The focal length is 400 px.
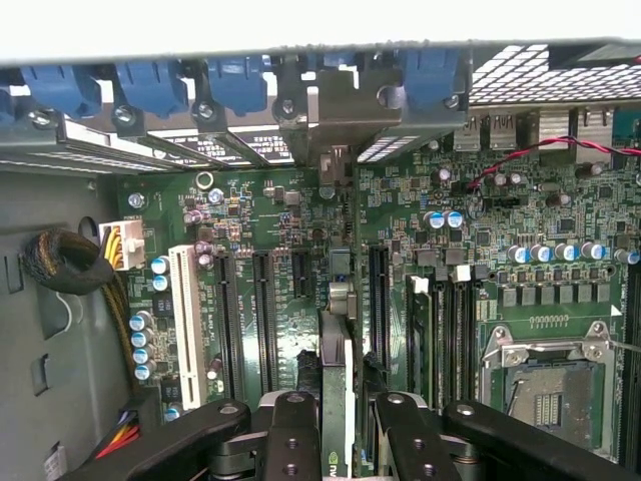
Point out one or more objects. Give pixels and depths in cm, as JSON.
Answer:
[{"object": "gpu", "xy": [336, 351], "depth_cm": 13.4}, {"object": "blue latches", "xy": [151, 84], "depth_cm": 8.4}, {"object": "CPU socket", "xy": [546, 385], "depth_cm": 22.1}, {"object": "green motherboard", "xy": [291, 214], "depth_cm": 20.9}]

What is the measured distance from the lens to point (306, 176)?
20.7 cm

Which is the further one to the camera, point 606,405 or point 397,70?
point 606,405

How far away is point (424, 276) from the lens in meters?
0.212

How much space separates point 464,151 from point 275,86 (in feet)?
0.456

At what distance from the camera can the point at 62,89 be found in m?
0.084

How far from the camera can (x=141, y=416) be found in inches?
7.84

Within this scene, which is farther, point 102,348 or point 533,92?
point 102,348

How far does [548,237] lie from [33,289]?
0.806 feet

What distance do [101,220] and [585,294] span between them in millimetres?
260

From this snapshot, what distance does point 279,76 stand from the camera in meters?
0.096

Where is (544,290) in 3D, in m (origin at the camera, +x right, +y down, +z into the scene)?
(0.123, 0.025, 0.214)

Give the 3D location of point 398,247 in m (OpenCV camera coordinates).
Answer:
(0.042, 0.001, 0.212)

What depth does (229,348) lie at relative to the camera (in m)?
0.215

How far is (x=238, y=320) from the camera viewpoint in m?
0.214

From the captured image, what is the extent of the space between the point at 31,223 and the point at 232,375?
0.395ft

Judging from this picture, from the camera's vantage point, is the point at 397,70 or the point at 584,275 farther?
the point at 584,275

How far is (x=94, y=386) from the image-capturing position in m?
0.190
